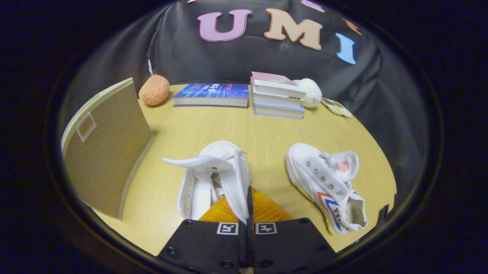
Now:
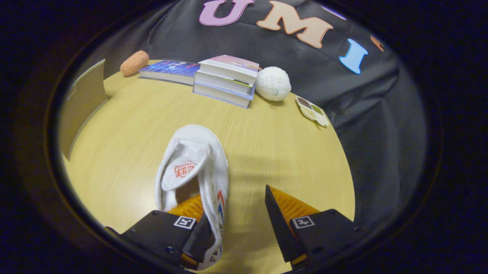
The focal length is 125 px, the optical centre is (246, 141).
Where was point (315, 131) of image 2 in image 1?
[345, 123]
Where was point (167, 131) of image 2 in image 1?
[268, 151]
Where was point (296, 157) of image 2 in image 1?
[350, 146]
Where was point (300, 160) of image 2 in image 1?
[352, 147]
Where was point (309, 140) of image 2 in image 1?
[348, 132]
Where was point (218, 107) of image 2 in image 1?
[285, 123]
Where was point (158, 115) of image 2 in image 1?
[244, 139]
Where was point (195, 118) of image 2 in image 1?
[279, 135]
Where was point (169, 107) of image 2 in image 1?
[248, 130]
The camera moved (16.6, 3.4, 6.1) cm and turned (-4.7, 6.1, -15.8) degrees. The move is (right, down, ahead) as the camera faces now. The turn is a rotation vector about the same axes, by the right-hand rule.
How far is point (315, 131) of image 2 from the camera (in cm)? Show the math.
Match in image 1: (345, 123)
Lens distortion: too large to triangulate
Depth ~ 40.4 cm
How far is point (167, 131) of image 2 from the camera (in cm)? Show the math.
Match in image 1: (268, 151)
Lens distortion: too large to triangulate
Depth ~ 20.5 cm
